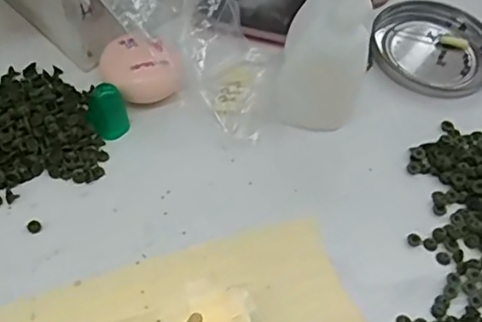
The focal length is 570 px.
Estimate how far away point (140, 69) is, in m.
0.32
